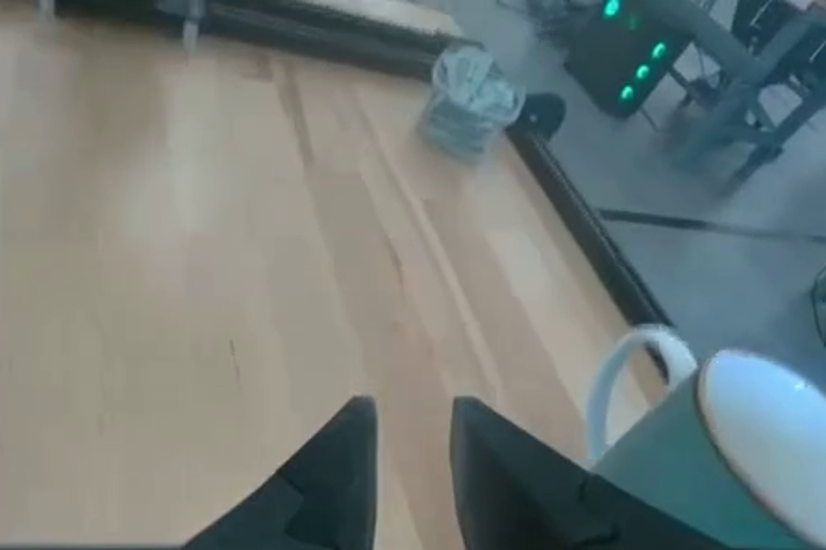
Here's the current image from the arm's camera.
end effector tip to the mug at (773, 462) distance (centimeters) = 19.7
